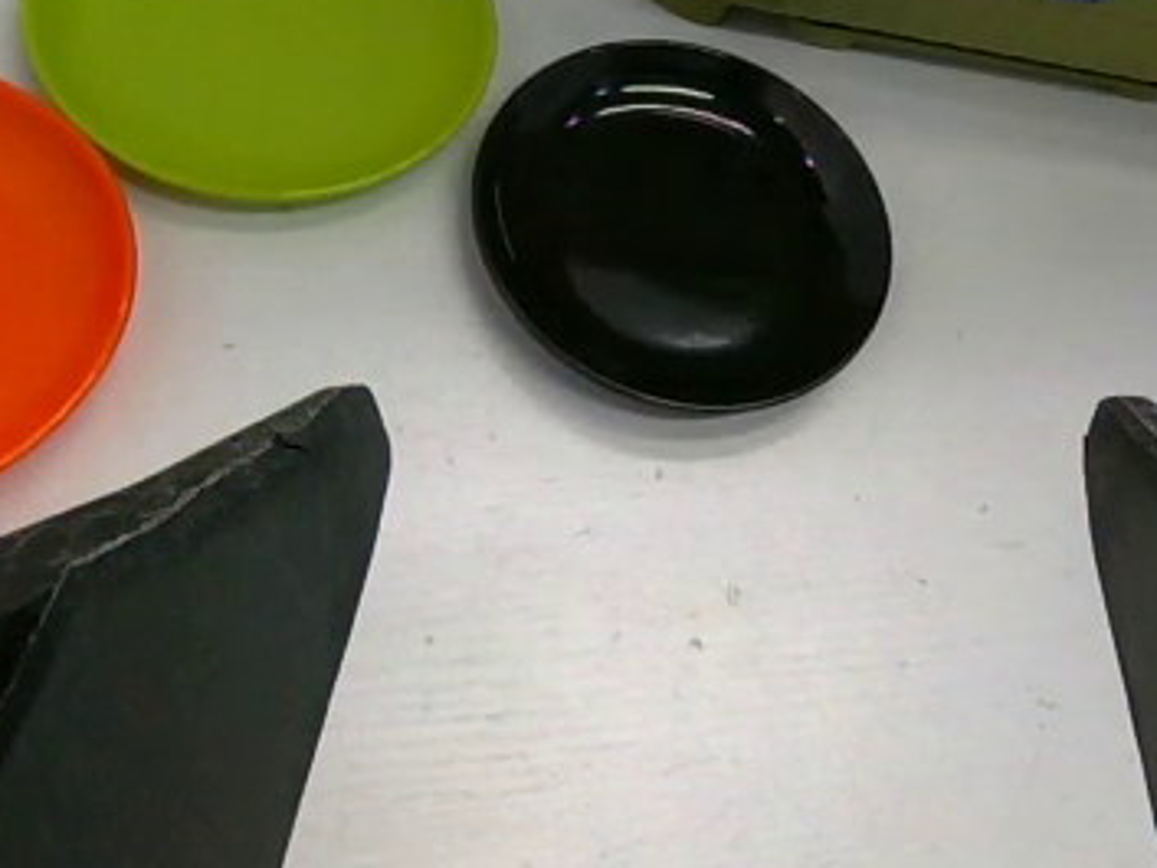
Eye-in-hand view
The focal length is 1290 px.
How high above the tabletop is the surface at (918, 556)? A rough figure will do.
0.00 m

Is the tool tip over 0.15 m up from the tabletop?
yep

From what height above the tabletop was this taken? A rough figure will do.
0.38 m

